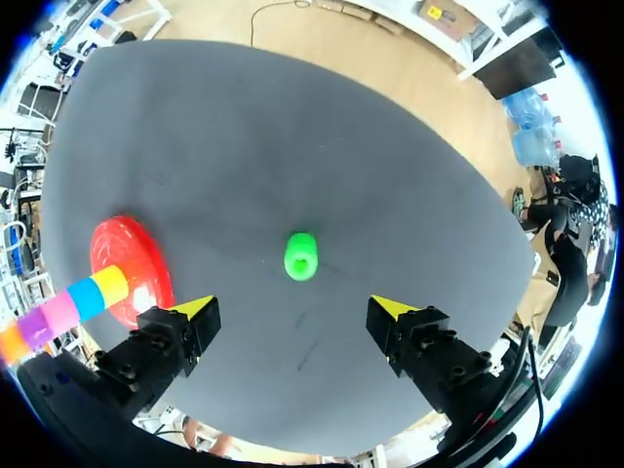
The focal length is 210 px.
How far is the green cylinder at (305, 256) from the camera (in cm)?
14.8
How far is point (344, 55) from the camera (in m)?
0.161
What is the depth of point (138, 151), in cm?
18.6
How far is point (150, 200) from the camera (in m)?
0.195
